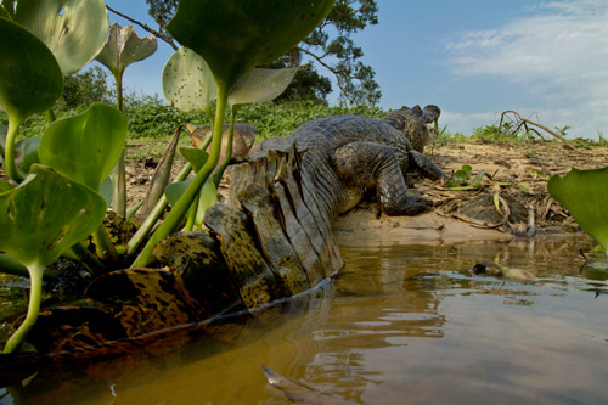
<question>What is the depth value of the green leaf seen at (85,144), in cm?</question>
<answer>About 49.3 centimetres from the camera.</answer>
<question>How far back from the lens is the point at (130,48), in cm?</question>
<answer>It's roughly 68.8 centimetres from the lens.</answer>
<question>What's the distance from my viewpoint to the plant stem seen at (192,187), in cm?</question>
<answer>Maybe 56.7 centimetres.</answer>
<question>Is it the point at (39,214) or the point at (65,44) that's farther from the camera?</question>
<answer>The point at (65,44) sits farther back.</answer>
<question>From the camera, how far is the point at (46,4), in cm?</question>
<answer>Roughly 56.9 centimetres from the viewpoint.</answer>
